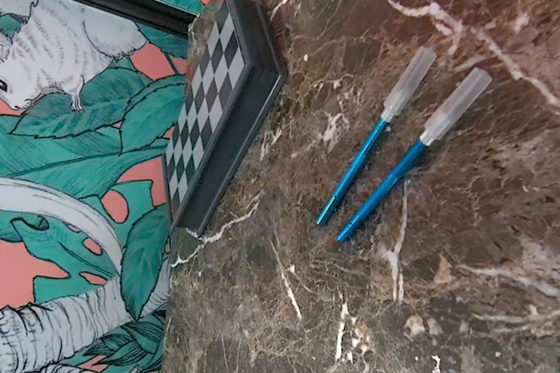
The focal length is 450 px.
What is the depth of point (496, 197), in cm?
23.0
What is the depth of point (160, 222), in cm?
71.7
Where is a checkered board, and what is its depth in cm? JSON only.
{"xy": [222, 106], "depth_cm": 45.4}
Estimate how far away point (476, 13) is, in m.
0.251
